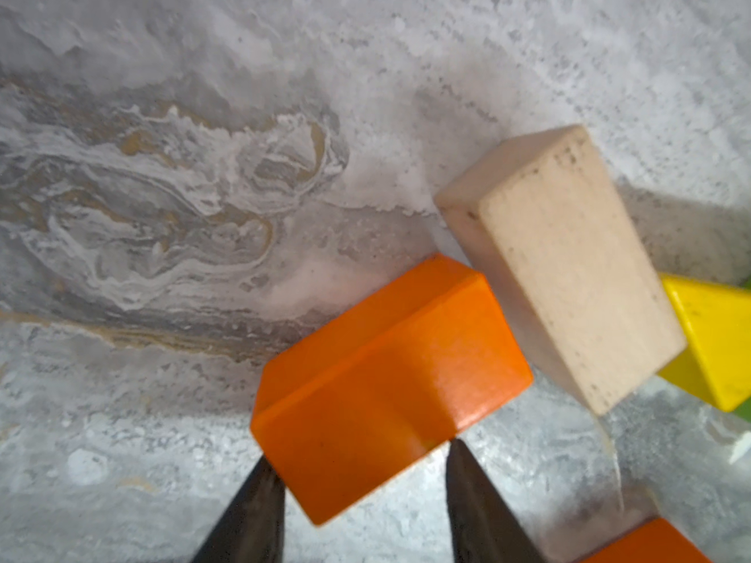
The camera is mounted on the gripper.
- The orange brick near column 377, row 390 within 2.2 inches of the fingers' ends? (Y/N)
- Y
